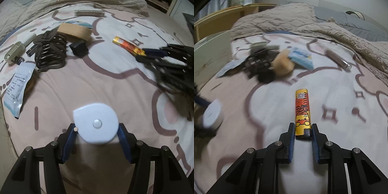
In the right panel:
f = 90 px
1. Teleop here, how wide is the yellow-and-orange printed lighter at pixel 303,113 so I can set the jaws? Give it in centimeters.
About 2.0 cm
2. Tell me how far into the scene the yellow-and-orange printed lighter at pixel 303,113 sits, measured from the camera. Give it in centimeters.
About 12.3 cm
